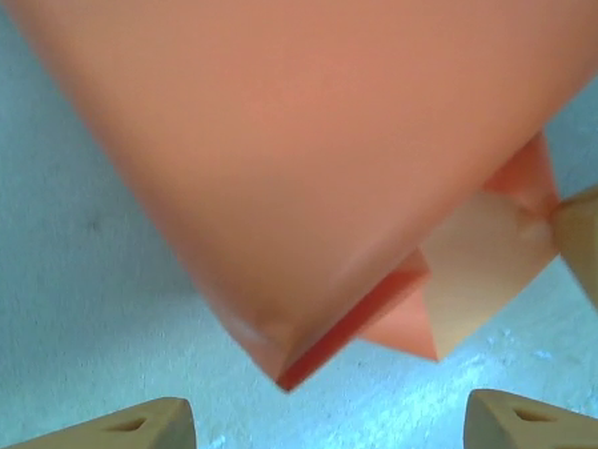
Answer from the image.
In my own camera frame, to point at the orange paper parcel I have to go up.
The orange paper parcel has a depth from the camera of 4.4 inches.
